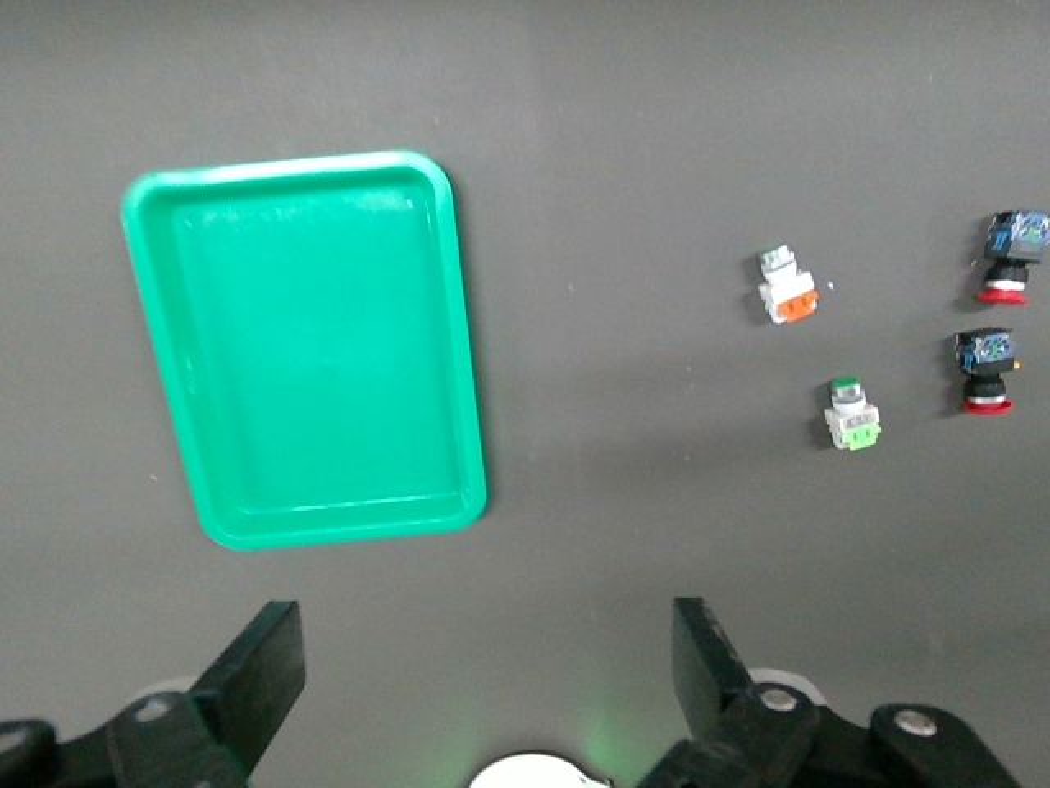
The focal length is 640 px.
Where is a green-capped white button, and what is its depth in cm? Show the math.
Pixel: (853, 416)
Edge pixels: (839, 378), (862, 446)
Apparent size = sqrt((862 - 839)**2 + (446 - 378)**2) = 72 px
Real size ~ 6.6 cm
Depth = focal length * real size / apparent size = 640 * 6.6 / 72 = 58.7 cm
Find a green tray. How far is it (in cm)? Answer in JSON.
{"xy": [305, 345], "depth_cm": 56.3}
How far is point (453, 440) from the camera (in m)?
0.593
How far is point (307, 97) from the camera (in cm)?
50.8
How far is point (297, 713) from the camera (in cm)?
67.3
